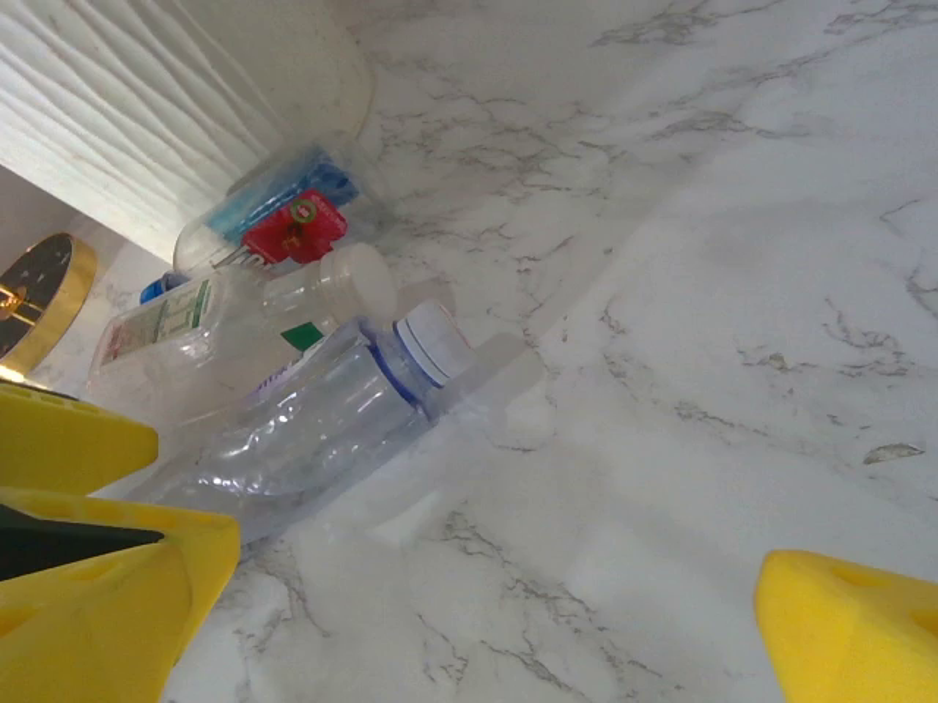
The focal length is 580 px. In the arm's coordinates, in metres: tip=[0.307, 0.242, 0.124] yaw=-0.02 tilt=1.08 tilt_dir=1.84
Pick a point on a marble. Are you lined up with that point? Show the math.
Marble: pixel (669, 204)
Where the gripper would land if it went straight down: (642, 651)
Error right in the image ≈ 0.040 m
Error up in the image ≈ 0.169 m
Image right, in the arm's axes = (cos(yaw), sin(yaw)) = (cos(-0.02), sin(-0.02)) = (1.000, -0.020)
Image up, in the arm's axes = (-sin(yaw), cos(yaw)) = (0.020, 1.000)
Move = error right × image right + error up × image up = 0.040 × (1.000, -0.020) + 0.169 × (0.020, 1.000) = (0.043, 0.168) m
Target = tip + move = (0.307, 0.242) + (0.043, 0.168) = (0.350, 0.410) m
Length of the move = √(0.043² + 0.168²) = 0.173 m
Lined up (within 0.02 m)? 0.173 ≥ 0.02, so no
